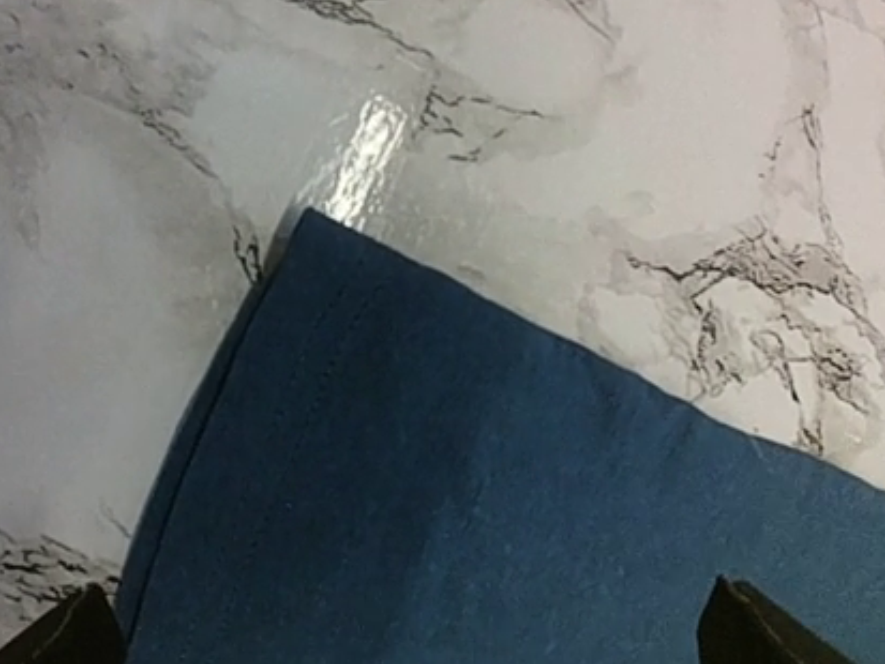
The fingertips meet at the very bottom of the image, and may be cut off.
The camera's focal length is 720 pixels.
1. Measure the sideways offset of the dark denim-blue garment located at (436,536) from the jaws. Answer in centimetres. Answer in JSON. Use signs: + is right.
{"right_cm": 0.6}
2. how far forward must the claw go to be level with the dark denim-blue garment located at (436,536)
Answer in centimetres. Answer in JSON.
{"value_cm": 5.2}
